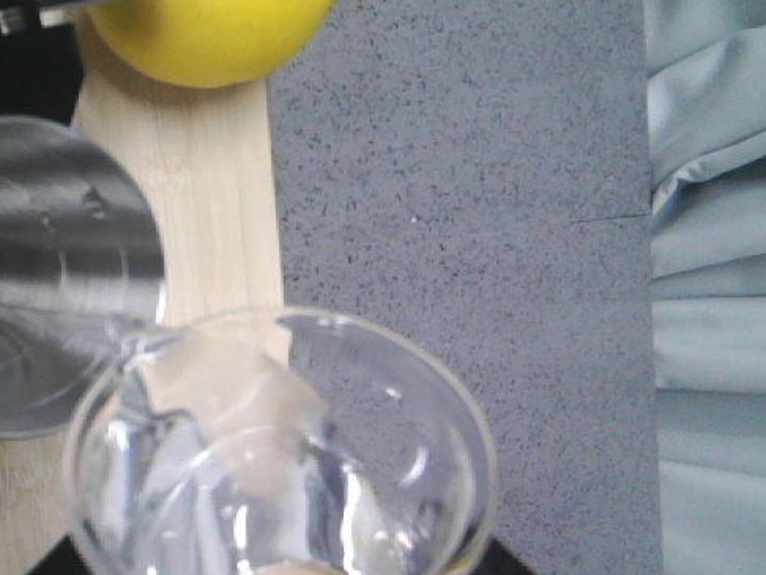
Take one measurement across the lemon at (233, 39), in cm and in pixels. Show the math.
Real size ≈ 5.9 cm
Edge pixels: (103, 39), (308, 39)
Size in pixels = 308 − 103 = 205 px
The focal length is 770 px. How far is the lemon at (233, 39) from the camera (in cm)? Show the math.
Distance from the camera = focal length × real size ÷ size in pixels = 770 × 5.9 ÷ 205 = 22.2 cm
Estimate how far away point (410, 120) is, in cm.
35.9
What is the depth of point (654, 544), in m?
0.53
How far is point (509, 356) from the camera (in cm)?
41.5
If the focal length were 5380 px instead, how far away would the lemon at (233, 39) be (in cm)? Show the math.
Distance from the camera = focal length × real size ÷ size in pixels = 5380 × 5.9 ÷ 205 = 154.8 cm
